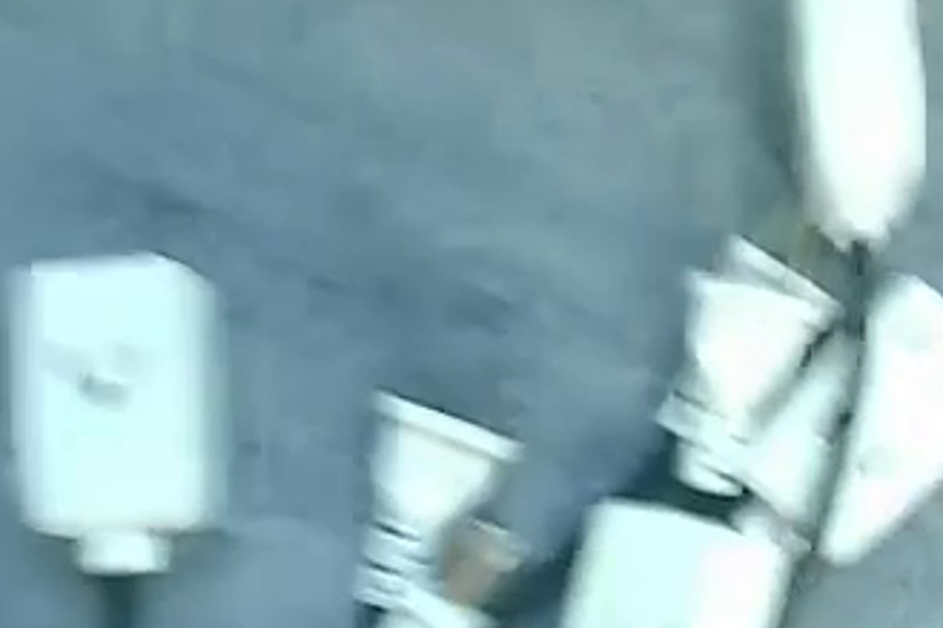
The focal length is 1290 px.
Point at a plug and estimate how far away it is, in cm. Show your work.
Position in the image: (116, 336)
Endpoints: (117, 256), (117, 572)
Size in the image = 572 − 256 = 316 px
True size ≈ 5.7 cm
Distance = focal length × true size / size in the image = 1290 × 5.7 / 316 = 23.3 cm
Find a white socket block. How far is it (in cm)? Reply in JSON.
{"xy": [675, 595], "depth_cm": 21.7}
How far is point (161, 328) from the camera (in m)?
0.23
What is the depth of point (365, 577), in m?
0.24
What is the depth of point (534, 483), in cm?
24.8
